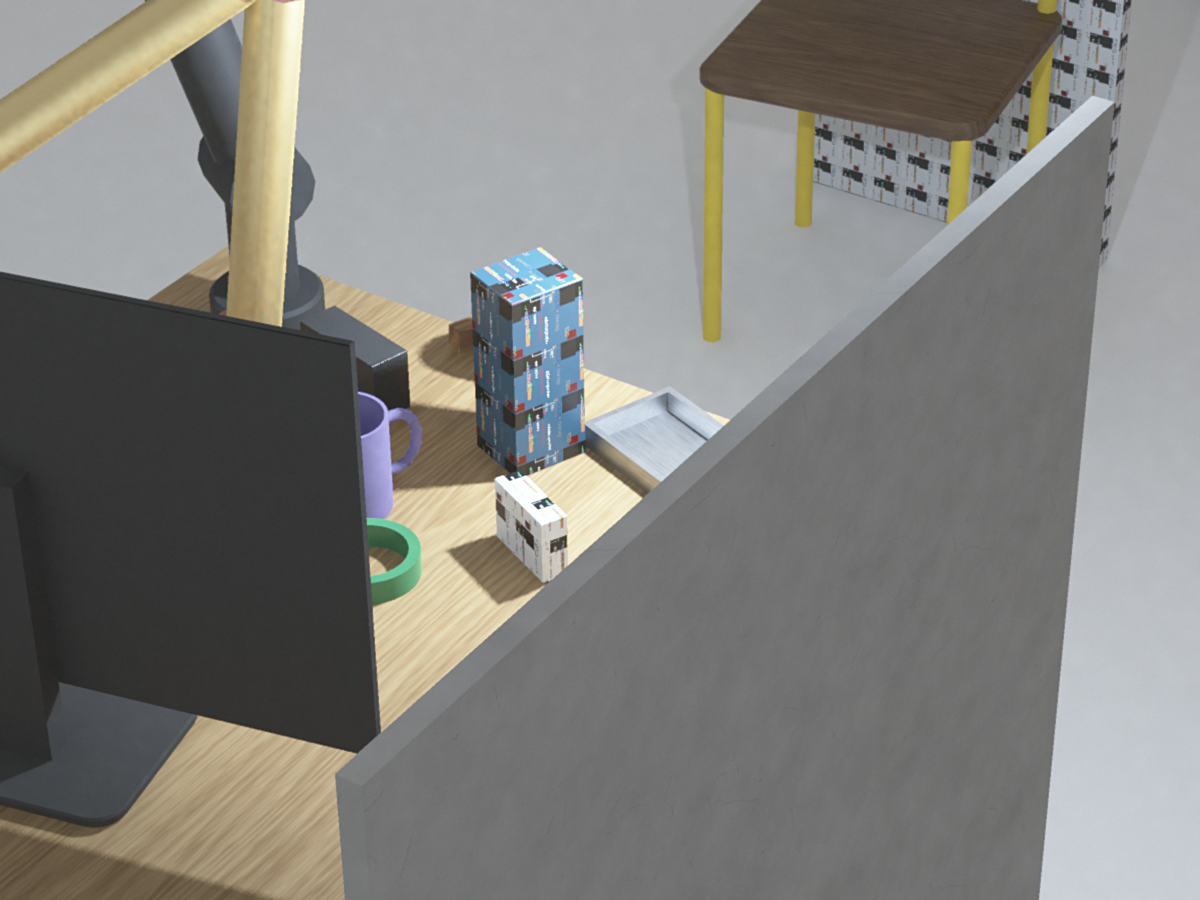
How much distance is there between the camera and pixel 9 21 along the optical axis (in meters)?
5.60

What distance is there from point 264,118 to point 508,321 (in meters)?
0.28

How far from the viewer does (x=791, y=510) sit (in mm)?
2192

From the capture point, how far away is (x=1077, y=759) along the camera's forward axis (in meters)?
3.85

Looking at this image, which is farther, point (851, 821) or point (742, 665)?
point (851, 821)

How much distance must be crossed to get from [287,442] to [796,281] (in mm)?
2654

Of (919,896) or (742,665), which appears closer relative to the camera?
(742,665)

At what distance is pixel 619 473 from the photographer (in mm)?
2815

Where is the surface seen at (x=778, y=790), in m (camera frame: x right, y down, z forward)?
(0.137, 0.261, 2.334)

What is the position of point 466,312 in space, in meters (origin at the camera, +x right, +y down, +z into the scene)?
(-0.208, -0.215, 4.748)

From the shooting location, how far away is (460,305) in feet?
15.64

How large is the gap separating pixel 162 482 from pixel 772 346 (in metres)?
2.44

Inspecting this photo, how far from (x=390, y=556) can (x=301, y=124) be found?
265.4 cm

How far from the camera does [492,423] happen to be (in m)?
2.81

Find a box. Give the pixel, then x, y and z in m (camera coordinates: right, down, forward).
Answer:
(528,361), at (-0.065, -0.080, 2.745)

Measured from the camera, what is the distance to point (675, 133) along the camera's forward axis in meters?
5.22

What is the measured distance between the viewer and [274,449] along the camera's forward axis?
223.6 cm
